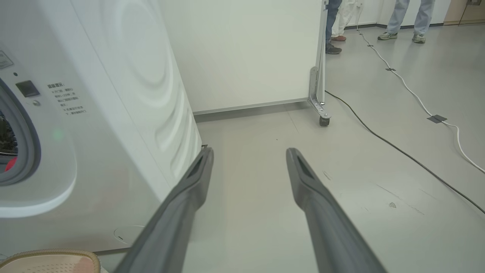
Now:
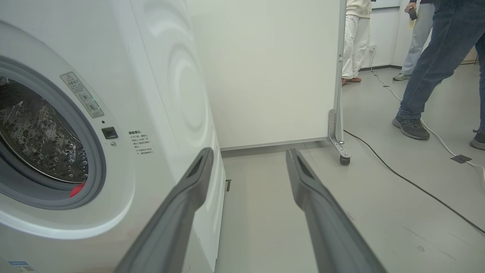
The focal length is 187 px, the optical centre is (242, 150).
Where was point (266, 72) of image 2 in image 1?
[241, 20]
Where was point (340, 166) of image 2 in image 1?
[320, 127]
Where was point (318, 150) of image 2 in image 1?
[298, 112]
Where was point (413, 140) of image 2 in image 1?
[393, 101]
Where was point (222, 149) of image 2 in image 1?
[195, 113]
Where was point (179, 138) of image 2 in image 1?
[125, 95]
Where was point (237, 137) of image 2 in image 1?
[211, 100]
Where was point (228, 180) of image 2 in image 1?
[204, 145]
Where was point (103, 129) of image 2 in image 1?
[18, 84]
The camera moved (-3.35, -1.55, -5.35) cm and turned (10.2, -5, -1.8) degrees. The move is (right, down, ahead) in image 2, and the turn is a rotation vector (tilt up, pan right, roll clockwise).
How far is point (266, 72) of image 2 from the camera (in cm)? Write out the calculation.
In image 1: (241, 20)
Lens distortion: small
Without the rotation = (241, 20) rotated by (-10.2, 5, 1.8) degrees = (260, 64)
Parallax in y = 64 - 72 = -8 px, too small to triangulate
Depth by eye ~ 85.9 cm
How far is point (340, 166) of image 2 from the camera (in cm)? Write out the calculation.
In image 1: (320, 127)
Lens distortion: small
Without the rotation = (320, 127) rotated by (-10.2, 5, 1.8) degrees = (340, 163)
Parallax in y = 163 - 166 = -3 px, too small to triangulate
Depth by eye ~ 92.0 cm
